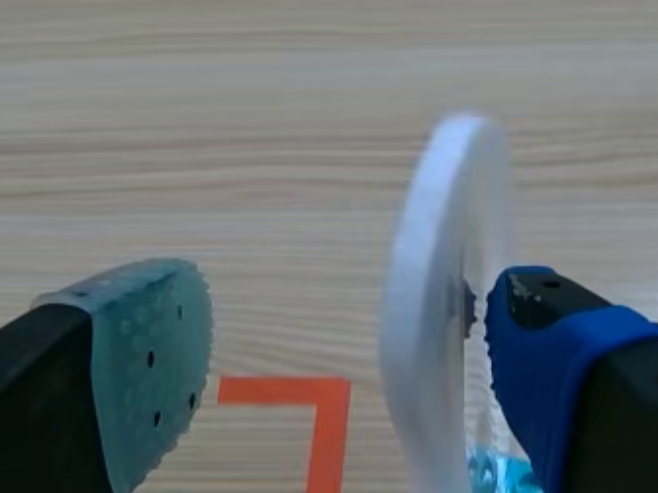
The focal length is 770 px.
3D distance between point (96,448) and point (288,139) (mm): 223
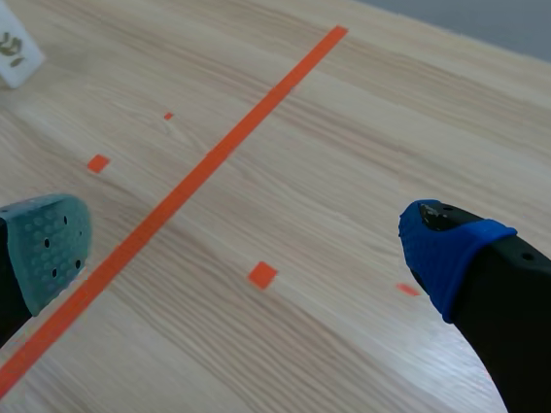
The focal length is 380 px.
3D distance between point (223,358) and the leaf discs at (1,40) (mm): 445
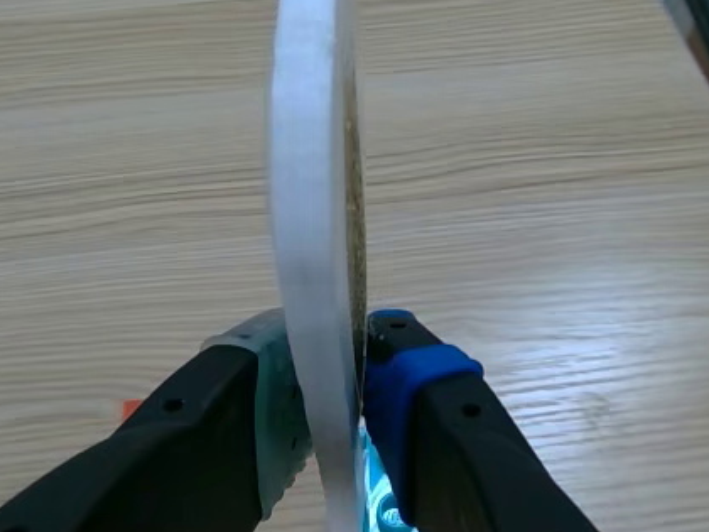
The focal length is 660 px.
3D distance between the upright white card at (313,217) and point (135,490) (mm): 36
